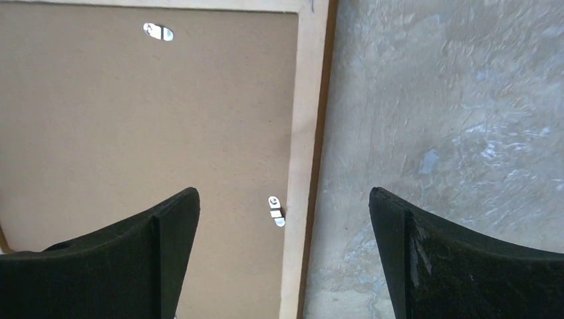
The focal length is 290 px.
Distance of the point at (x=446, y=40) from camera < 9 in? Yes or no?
yes

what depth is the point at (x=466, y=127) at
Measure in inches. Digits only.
6

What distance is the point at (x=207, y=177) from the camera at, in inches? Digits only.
9

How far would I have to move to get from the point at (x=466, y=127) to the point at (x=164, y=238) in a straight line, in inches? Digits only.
6

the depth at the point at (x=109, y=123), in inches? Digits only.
10

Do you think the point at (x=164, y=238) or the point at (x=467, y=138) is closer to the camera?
point at (x=164, y=238)

